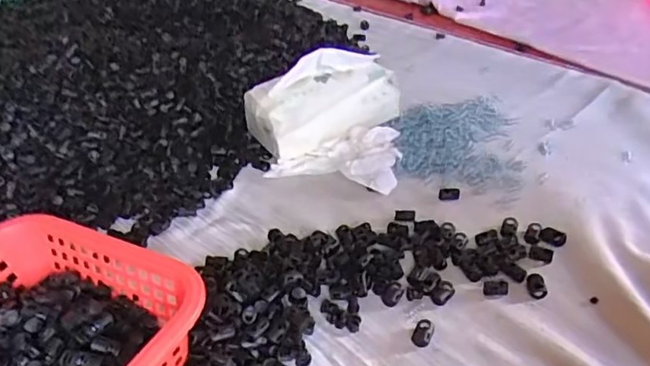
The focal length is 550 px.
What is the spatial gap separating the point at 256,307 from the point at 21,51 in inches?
17.63

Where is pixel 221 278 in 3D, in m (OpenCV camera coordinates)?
(-0.088, 0.081, 0.468)

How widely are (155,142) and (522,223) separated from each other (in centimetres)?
39.2

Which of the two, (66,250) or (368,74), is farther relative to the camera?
(368,74)

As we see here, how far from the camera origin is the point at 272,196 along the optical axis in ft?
1.84

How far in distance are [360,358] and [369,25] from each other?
0.64 m

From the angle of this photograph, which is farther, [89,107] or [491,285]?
[89,107]

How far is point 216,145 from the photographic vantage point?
620 millimetres

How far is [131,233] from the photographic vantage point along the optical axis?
531 mm

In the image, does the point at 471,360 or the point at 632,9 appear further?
the point at 632,9

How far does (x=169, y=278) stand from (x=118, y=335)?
0.195 feet

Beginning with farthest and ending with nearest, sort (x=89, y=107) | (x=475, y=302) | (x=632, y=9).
1. (x=632, y=9)
2. (x=89, y=107)
3. (x=475, y=302)

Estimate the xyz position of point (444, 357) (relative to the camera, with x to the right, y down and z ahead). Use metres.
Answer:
(0.089, 0.130, 0.402)

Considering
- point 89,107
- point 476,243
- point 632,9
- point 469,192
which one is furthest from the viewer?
point 632,9

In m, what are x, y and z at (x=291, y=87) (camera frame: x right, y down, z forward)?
(-0.035, -0.103, 0.591)

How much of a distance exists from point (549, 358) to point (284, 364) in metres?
0.20

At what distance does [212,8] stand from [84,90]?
328 mm

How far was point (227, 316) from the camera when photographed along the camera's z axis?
1.371ft

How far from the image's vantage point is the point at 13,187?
547 millimetres

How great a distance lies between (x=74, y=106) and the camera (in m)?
0.61

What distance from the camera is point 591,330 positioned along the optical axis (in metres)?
0.41

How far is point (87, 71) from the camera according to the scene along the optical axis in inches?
24.87

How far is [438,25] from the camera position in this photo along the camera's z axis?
891mm
